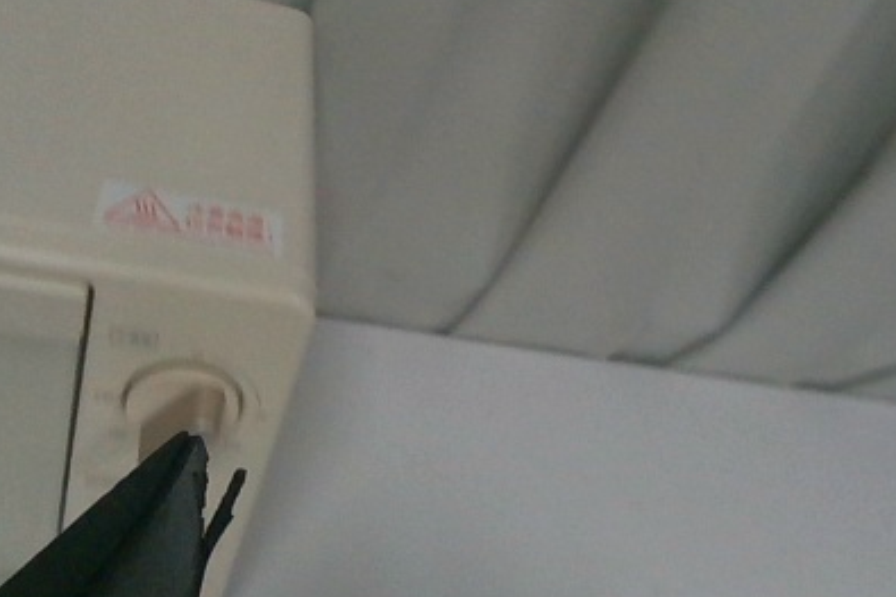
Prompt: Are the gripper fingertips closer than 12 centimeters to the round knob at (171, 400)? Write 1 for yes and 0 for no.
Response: 0

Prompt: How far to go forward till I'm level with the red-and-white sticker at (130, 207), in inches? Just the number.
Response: 6.2

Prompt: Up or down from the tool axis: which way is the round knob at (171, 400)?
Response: down

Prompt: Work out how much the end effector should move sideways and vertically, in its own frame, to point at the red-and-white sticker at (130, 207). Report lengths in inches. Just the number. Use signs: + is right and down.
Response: -4.2, 2.2

